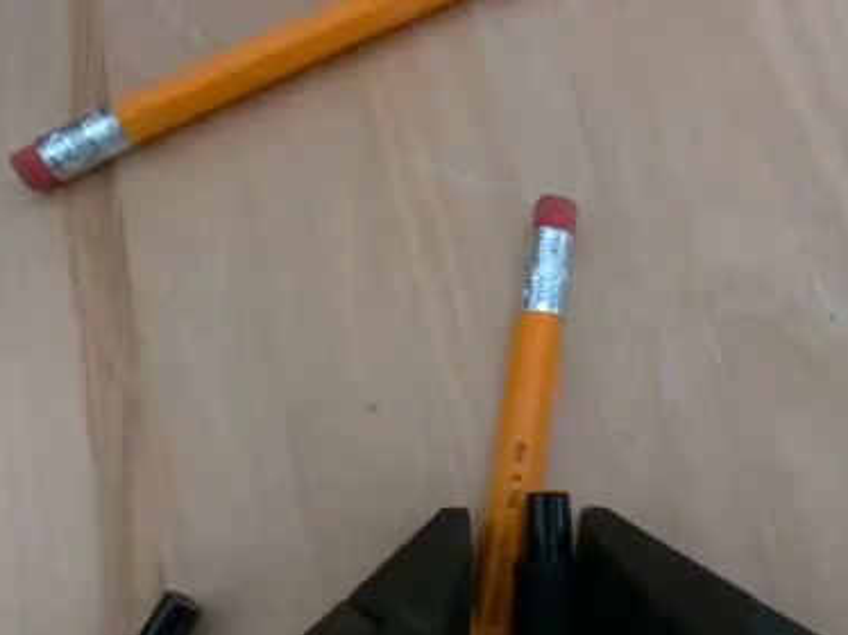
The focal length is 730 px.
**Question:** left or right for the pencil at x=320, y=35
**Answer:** left

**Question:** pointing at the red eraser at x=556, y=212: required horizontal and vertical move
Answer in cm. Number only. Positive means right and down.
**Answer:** +0.6, -4.5

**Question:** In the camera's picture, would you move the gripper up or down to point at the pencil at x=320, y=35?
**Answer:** up

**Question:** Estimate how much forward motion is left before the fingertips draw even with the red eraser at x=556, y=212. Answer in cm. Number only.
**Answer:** 2.1

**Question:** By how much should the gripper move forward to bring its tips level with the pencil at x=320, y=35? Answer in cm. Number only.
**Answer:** 3.9

